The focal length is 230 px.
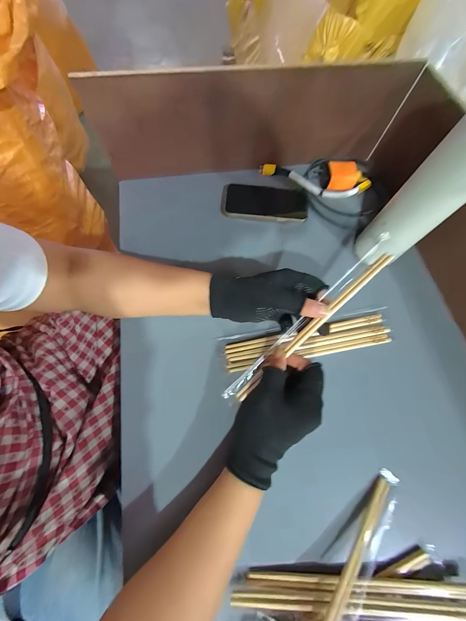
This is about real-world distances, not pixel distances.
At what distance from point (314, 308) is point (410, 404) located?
0.237 meters

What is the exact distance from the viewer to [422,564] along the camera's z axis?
0.245 meters

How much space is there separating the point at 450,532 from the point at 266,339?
294mm

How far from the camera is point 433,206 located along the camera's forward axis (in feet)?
0.868

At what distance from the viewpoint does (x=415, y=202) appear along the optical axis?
0.909 feet

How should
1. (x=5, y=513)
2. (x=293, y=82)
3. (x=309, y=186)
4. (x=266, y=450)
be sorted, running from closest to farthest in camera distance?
1. (x=266, y=450)
2. (x=5, y=513)
3. (x=293, y=82)
4. (x=309, y=186)

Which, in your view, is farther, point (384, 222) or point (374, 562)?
point (384, 222)

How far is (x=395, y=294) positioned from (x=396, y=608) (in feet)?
1.182

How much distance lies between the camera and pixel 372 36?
2.190 feet

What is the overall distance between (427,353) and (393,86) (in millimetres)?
417

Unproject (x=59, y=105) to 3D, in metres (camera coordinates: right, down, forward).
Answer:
(-0.726, -0.861, 0.959)

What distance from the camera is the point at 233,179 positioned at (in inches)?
16.86

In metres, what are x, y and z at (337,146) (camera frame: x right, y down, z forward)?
(0.198, -0.313, 0.435)

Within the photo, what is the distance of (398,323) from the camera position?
0.367 meters

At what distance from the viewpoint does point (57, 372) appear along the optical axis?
34.8 cm

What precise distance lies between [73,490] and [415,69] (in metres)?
0.770

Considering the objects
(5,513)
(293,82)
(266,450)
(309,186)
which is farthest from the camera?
(309,186)

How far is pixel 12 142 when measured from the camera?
343 millimetres

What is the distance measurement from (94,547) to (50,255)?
0.383m

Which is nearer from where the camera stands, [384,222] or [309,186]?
[384,222]

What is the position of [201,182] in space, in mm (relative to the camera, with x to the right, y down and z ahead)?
(-58, -238, 424)

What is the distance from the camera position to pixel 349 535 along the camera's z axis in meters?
0.257

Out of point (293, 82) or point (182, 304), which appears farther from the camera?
point (293, 82)
